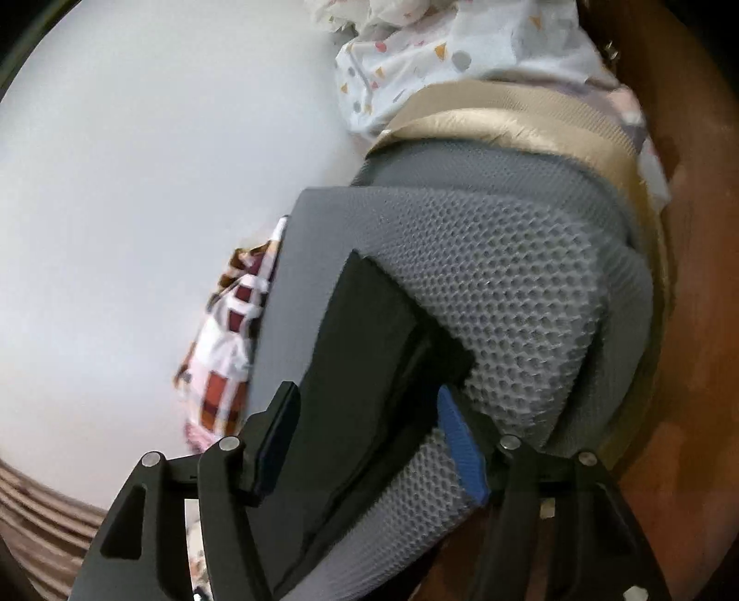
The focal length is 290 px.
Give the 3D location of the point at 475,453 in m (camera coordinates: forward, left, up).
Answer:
(0.074, -0.032, -0.042)

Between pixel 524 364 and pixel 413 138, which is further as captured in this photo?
pixel 413 138

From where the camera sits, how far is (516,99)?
7.83 inches

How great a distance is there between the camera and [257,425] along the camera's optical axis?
8.5 cm

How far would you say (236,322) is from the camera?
22.68 inches

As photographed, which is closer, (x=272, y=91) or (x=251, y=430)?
(x=251, y=430)

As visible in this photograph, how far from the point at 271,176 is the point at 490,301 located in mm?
666

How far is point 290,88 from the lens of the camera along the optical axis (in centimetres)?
53.4

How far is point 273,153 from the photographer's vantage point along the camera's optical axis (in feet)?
1.95

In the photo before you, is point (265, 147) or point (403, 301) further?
point (265, 147)

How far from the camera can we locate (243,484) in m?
0.06

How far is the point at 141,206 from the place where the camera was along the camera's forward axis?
50.5cm

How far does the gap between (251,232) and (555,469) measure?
2.380 feet

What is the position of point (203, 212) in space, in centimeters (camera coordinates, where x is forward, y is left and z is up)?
(58.3, 40.2, 24.7)

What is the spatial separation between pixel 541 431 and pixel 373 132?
2.102ft

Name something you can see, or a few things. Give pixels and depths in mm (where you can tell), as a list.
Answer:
- pants [365,352]
- gold cushion [508,125]: 189 mm

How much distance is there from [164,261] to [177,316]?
0.15 m

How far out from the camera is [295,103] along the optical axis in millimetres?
556
